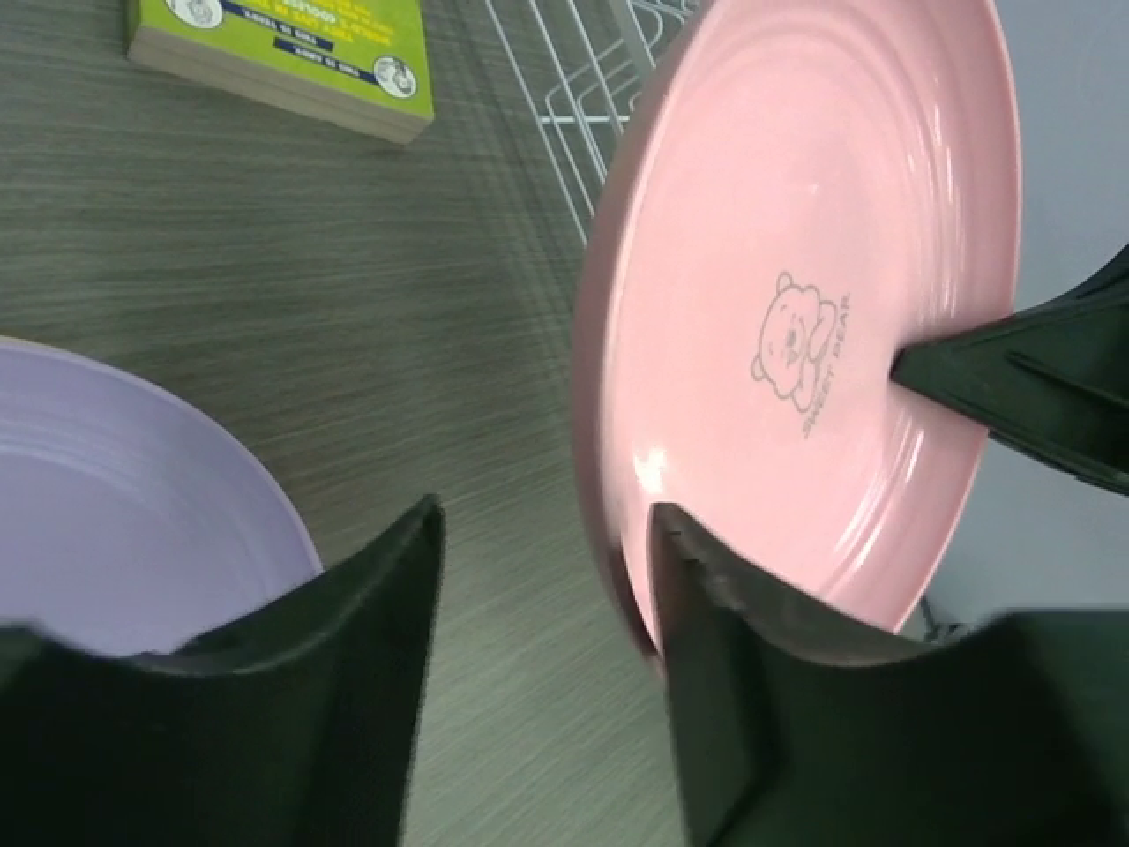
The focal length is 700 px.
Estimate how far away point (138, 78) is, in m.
0.280
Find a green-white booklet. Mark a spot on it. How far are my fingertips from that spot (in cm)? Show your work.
Where the fingertips would meet: at (550, 512), depth ≈ 14.9 cm
Green-white booklet: at (343, 62), depth ≈ 32.1 cm
Ahead = object depth - fingertip depth = 32.1 - 14.9 = 17.2 cm
Right of the fingertips ≈ -10.1 cm
Down from the fingertips ≈ -18.8 cm
Straight-line distance = √(ahead² + right² + down²) = √(17.2² + (-10.1)² + (-18.8)²) = 27.4 cm
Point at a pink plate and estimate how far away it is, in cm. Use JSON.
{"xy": [808, 212], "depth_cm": 18.5}
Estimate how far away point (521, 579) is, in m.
0.357
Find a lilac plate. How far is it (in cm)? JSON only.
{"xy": [147, 530], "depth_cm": 23.2}
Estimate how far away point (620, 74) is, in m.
0.513
